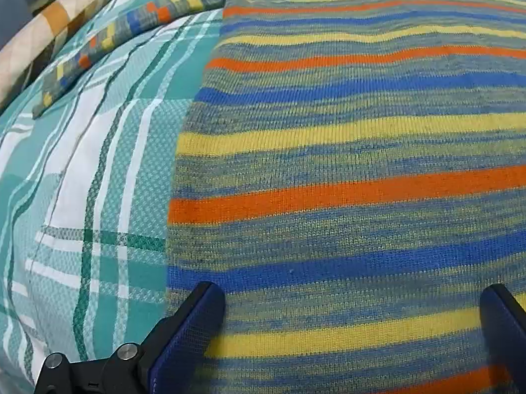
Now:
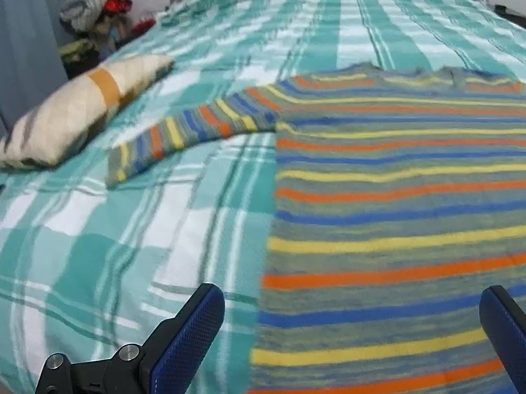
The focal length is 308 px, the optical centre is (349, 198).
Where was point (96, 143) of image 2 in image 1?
[40, 75]
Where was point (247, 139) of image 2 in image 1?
[190, 19]
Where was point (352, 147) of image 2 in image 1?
[331, 7]
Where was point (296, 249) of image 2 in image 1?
[222, 146]
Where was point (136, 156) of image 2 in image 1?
[65, 73]
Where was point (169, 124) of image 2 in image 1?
[109, 29]
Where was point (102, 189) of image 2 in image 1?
[31, 122]
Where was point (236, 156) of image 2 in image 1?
[170, 39]
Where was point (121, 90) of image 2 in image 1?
[71, 15]
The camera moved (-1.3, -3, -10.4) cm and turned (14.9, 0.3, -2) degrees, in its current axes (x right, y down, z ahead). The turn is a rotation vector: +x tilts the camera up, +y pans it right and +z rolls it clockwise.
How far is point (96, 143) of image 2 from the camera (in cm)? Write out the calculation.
In image 1: (40, 75)
Lens distortion: too large to triangulate
Depth by eye ≈ 37.2 cm
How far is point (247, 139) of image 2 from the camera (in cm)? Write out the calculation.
In image 1: (190, 19)
Lens distortion: too large to triangulate
Depth by eye ≈ 33.7 cm
